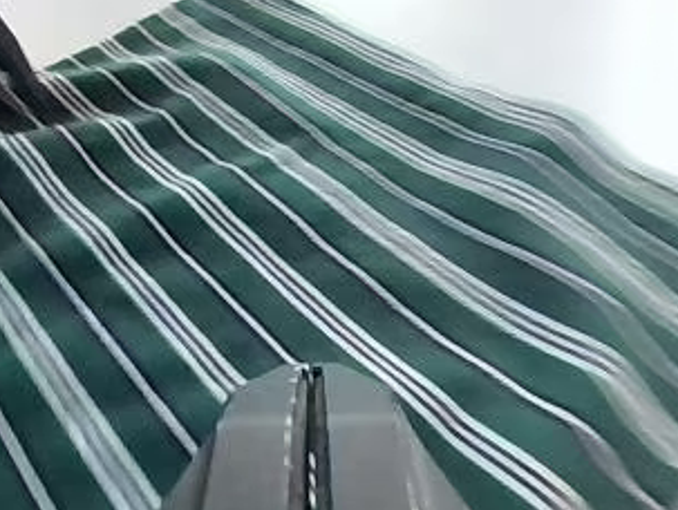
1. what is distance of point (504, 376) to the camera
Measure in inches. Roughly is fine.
7
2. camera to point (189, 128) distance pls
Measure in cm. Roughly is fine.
28
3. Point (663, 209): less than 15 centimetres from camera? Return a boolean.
false
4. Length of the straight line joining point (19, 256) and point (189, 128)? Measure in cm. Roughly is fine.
9
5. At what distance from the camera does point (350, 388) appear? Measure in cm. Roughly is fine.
8
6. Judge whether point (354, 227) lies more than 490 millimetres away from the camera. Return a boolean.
false
